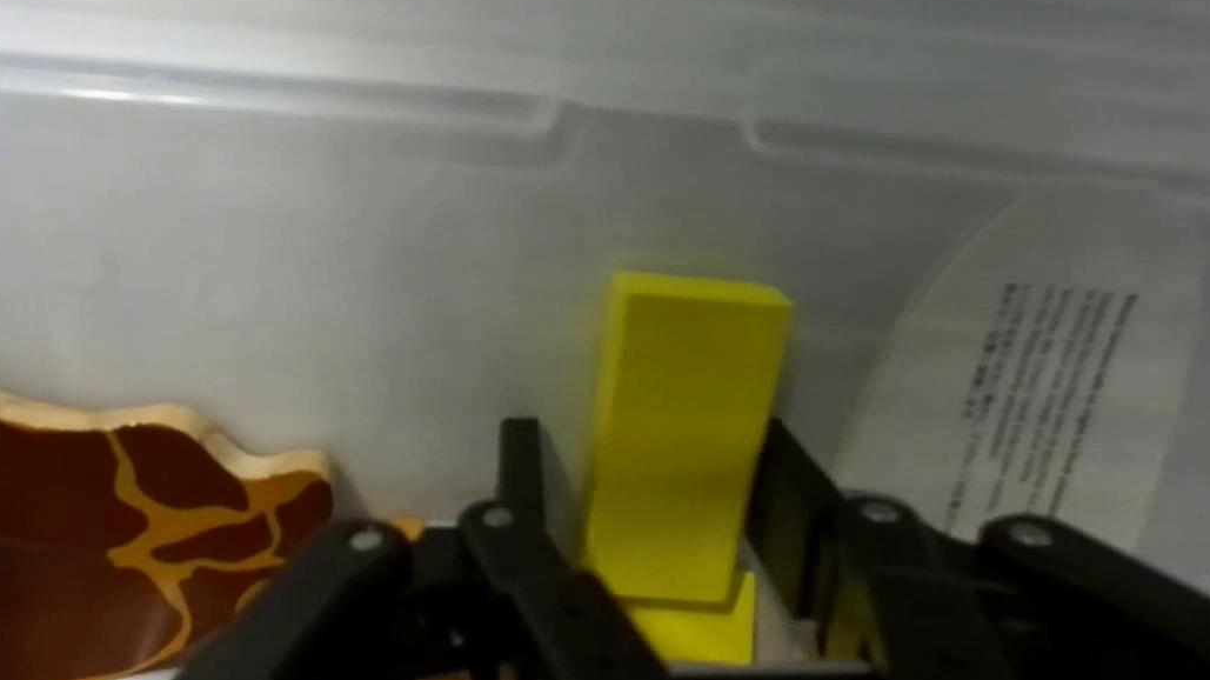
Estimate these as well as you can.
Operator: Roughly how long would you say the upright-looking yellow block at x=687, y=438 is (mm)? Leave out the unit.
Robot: 63
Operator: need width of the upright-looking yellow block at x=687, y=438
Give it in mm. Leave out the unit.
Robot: 30
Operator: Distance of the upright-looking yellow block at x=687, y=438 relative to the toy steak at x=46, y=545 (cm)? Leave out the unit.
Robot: 12.0
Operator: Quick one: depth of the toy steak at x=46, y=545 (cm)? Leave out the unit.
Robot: 16.0
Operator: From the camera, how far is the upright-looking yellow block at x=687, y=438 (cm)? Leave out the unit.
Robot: 15.6
